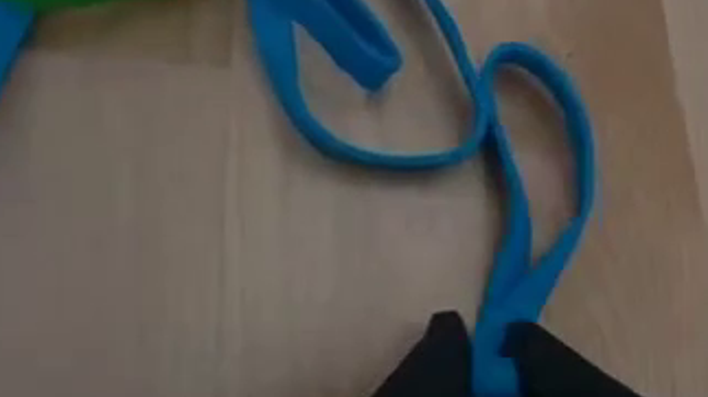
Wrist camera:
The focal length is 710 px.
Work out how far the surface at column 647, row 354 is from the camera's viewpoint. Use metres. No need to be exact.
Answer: 0.11
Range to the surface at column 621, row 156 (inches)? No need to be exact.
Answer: 5
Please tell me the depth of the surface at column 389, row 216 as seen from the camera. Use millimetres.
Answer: 114
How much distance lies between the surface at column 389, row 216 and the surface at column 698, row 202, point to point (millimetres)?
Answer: 60
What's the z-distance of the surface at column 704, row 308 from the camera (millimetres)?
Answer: 119
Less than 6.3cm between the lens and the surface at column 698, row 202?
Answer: no
